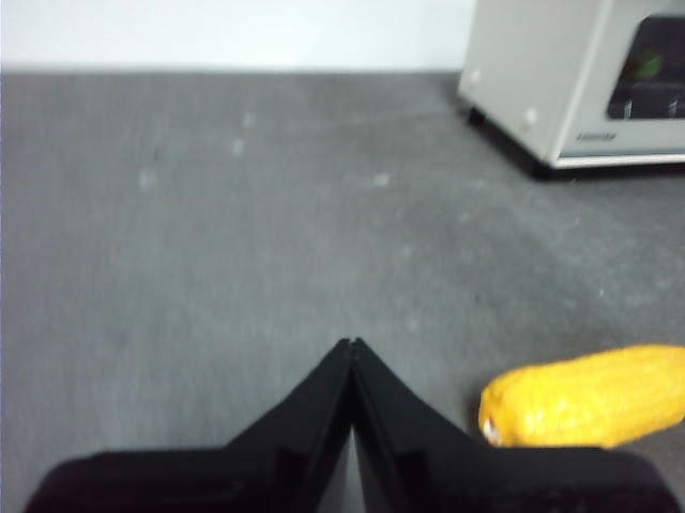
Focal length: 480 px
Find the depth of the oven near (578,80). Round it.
40 cm
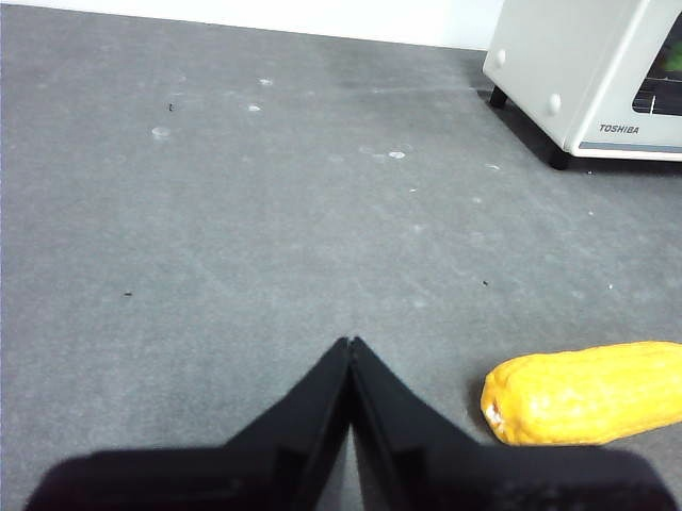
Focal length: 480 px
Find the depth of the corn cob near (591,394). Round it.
21 cm
